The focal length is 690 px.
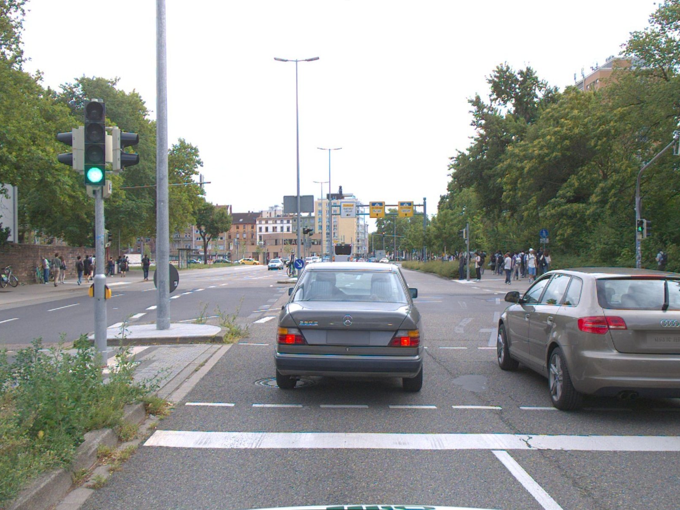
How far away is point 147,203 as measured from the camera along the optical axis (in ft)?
195

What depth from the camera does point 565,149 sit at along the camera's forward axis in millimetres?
45605

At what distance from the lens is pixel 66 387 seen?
5056 millimetres

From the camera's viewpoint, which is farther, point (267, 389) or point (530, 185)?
point (530, 185)

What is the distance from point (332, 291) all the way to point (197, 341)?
4811 millimetres

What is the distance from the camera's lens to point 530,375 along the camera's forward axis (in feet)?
29.7

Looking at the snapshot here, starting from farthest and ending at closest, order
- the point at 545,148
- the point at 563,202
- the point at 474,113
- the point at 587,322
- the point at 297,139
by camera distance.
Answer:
the point at 474,113 → the point at 563,202 → the point at 545,148 → the point at 297,139 → the point at 587,322

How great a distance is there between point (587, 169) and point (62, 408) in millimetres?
44059

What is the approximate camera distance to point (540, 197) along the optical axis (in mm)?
49286

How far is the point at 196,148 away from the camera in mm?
71740

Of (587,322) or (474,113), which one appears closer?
(587,322)

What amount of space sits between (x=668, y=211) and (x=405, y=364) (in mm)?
45320

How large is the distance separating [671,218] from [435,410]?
38698 millimetres

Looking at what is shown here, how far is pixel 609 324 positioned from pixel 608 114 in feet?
142

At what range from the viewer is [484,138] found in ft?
230

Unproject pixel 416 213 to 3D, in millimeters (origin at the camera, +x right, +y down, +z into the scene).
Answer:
(8713, -4473, 77866)

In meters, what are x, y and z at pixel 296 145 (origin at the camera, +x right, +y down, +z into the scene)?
(-2.46, -5.97, 39.40)

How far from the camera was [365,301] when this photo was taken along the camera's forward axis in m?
7.18

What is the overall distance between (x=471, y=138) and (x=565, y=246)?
28225 mm

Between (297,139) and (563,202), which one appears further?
(563,202)

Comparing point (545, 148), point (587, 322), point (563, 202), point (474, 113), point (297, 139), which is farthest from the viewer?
point (474, 113)

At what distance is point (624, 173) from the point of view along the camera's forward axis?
1658 inches

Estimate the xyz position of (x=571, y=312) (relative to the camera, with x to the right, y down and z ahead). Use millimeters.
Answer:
(2321, 548, 6875)
